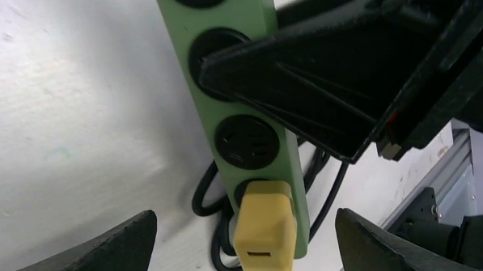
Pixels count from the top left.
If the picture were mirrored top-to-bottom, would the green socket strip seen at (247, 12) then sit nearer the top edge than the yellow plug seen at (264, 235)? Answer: no
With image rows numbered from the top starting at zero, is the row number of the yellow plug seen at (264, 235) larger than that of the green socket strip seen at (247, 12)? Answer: yes
